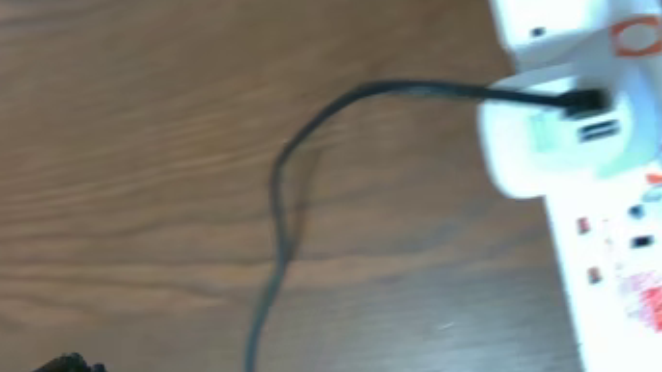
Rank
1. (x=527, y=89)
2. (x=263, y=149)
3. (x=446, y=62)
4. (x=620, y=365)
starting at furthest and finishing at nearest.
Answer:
(x=263, y=149), (x=446, y=62), (x=620, y=365), (x=527, y=89)

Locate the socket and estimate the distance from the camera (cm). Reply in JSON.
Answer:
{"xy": [622, 160], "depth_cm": 23.0}

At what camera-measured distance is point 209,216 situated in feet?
1.272

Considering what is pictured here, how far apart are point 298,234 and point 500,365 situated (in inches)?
5.16

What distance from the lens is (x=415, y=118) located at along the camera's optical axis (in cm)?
32.6

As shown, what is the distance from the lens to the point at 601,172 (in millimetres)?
236

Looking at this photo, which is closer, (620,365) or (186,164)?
(620,365)

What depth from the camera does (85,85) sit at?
0.424 metres

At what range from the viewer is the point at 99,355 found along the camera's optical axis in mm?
436

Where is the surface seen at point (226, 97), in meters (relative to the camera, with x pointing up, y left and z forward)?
(0.053, 0.061, 0.376)

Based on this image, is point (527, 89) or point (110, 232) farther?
point (110, 232)

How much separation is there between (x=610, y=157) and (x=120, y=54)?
30.8cm

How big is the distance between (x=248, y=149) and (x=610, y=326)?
217mm

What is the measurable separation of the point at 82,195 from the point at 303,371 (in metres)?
0.191

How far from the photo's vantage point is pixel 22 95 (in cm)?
45.0

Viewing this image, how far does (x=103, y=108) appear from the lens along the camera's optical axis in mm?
418

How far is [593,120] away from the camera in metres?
0.233

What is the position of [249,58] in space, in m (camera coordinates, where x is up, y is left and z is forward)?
(0.074, 0.046, 0.367)
